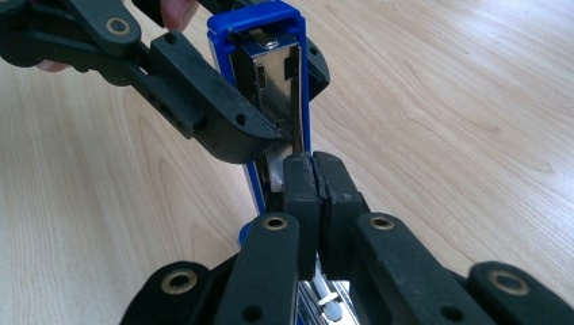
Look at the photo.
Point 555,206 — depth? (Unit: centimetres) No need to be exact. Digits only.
19
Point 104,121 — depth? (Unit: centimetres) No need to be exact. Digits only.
23
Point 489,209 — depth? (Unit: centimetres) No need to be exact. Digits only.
19
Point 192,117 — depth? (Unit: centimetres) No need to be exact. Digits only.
8
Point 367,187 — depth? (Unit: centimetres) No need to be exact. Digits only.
20
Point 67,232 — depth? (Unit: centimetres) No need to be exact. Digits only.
18
